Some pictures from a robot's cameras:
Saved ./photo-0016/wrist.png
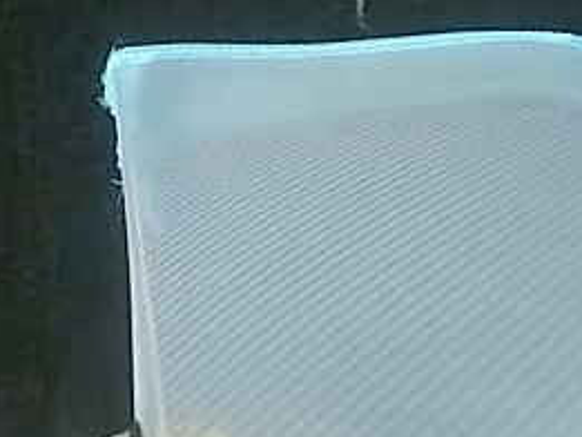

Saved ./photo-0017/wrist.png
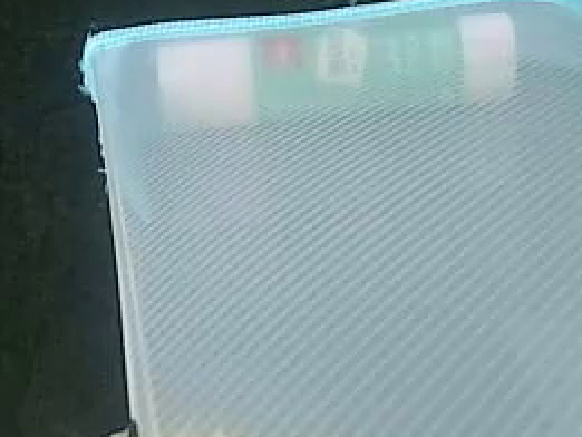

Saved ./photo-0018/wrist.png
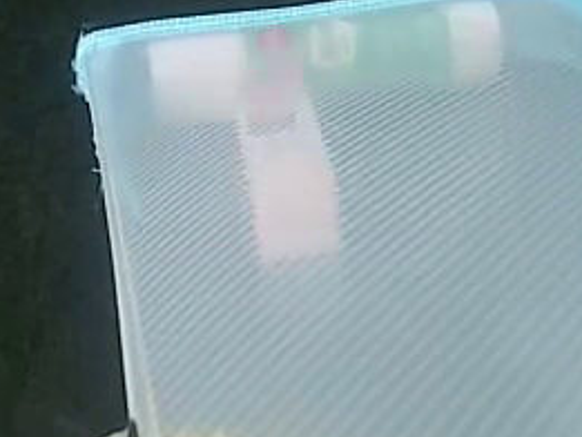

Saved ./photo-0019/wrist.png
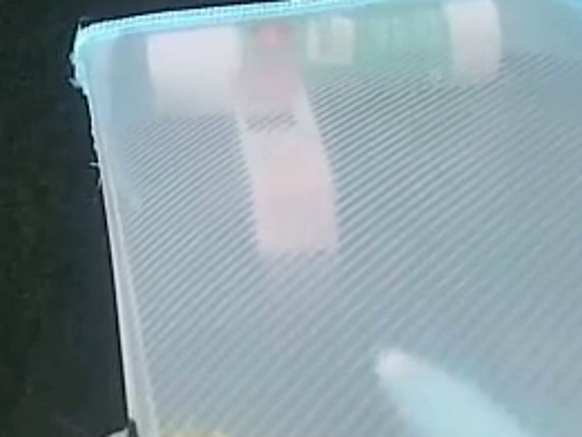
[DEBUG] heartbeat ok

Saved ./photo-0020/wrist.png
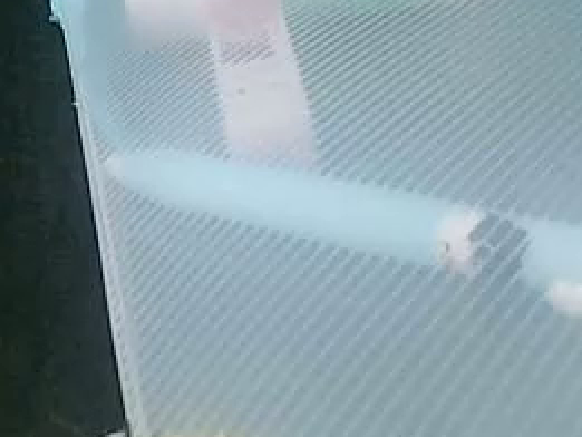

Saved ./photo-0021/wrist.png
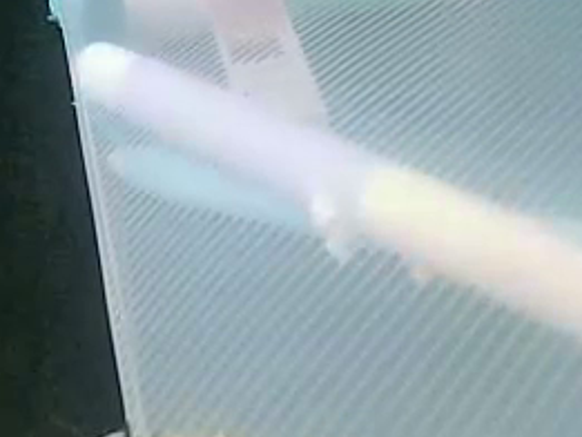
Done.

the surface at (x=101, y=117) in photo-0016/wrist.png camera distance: 24.1 cm
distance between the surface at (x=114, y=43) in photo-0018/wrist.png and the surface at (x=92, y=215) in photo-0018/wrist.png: 3.9 cm
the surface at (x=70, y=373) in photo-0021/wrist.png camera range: 22.3 cm
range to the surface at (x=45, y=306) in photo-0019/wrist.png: 22.6 cm
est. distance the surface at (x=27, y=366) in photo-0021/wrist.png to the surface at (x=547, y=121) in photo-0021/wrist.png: 12.6 cm
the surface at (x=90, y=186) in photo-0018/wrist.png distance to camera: 23.0 cm
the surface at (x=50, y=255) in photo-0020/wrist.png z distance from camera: 22.4 cm
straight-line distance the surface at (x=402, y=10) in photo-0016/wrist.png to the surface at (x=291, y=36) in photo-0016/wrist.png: 2.7 cm
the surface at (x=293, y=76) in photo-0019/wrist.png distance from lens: 24.6 cm
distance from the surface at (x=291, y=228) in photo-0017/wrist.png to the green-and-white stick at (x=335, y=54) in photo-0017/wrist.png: 4.3 cm
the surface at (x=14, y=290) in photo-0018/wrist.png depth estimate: 22.7 cm
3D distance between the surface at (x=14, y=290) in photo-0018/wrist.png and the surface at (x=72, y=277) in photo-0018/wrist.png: 1.3 cm
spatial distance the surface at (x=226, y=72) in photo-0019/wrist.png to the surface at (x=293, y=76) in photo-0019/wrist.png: 1.6 cm
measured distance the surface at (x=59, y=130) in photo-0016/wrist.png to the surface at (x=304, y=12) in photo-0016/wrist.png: 6.4 cm
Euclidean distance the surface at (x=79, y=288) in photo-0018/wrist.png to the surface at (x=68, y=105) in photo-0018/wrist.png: 4.1 cm
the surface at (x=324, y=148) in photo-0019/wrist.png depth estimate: 23.7 cm
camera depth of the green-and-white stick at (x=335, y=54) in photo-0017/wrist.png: 24.2 cm
